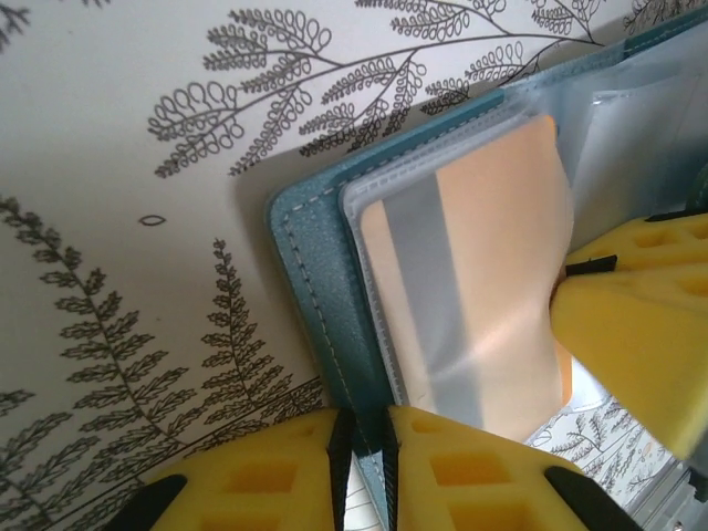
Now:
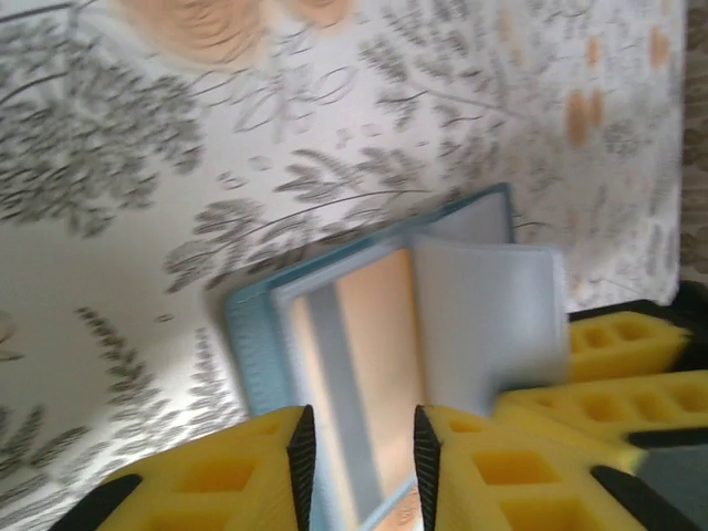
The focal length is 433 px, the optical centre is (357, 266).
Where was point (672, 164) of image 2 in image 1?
out of view
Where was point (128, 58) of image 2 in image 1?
out of view
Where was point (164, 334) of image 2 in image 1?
[156, 247]
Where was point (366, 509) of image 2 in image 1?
hidden
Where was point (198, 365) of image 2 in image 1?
[218, 300]
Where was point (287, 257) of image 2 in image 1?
[369, 130]
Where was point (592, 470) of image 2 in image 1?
on the gripper
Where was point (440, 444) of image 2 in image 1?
on the gripper
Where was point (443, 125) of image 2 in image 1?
out of view
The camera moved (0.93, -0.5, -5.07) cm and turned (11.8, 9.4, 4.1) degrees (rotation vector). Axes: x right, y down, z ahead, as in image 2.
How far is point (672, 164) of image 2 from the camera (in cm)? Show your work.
Match in image 1: out of view, so can't triangulate
Estimated depth: about 50.1 cm
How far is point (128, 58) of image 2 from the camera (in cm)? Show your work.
Match in image 1: out of view, so can't triangulate
Estimated depth: about 9.7 cm
